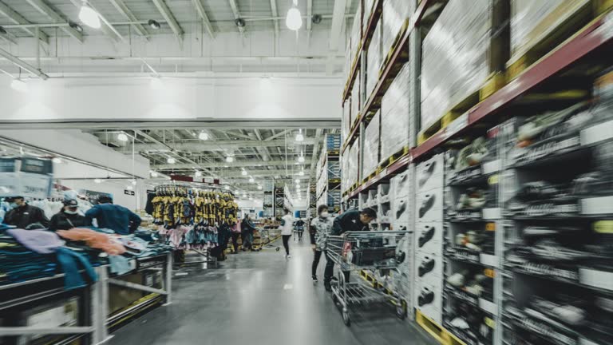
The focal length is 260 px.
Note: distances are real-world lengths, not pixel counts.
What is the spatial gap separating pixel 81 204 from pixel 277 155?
14.5 m

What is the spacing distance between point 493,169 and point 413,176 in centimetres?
128

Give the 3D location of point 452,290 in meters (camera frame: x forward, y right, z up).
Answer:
(2.38, 1.33, -1.07)

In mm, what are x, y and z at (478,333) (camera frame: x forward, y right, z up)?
(2072, 1354, -1266)

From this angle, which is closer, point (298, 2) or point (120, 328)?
point (120, 328)

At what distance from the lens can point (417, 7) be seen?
10.2ft

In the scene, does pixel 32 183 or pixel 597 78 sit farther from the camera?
pixel 32 183

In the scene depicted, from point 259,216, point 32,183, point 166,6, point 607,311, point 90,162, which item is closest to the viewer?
point 607,311

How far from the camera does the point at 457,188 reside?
2498 millimetres

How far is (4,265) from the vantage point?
2.17 metres

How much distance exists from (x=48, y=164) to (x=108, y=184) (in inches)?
739

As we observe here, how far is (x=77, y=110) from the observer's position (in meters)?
8.38

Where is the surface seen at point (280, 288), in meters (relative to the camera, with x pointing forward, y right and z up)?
(5.14, -0.51, -2.27)

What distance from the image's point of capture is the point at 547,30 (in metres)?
1.48

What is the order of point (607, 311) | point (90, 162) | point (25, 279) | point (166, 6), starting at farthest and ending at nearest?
point (90, 162)
point (166, 6)
point (25, 279)
point (607, 311)

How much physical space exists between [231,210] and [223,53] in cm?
525

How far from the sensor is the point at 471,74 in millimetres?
2115

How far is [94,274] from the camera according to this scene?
2.74 metres

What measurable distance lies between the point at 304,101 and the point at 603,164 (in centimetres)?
784

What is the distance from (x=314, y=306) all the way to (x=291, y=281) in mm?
1763

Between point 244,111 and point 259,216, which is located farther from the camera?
point 259,216

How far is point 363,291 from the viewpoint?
4.64m

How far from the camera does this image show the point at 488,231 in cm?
209
